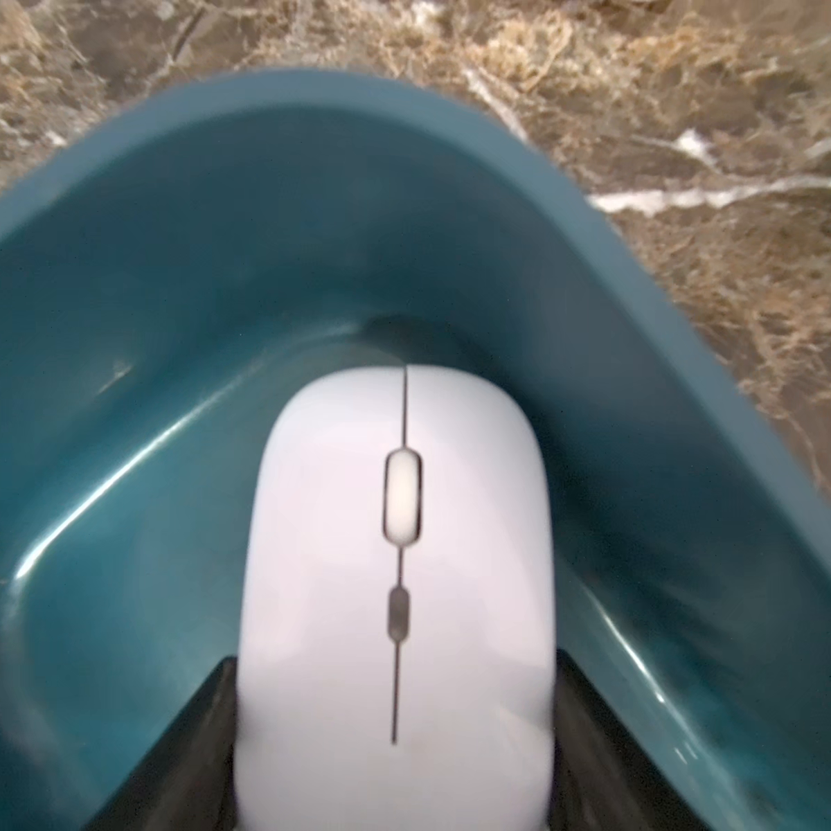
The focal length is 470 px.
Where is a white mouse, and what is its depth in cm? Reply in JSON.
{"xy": [396, 656], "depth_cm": 7.9}
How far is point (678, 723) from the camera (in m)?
0.112
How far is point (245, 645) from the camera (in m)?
0.079
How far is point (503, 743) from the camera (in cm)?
7.6
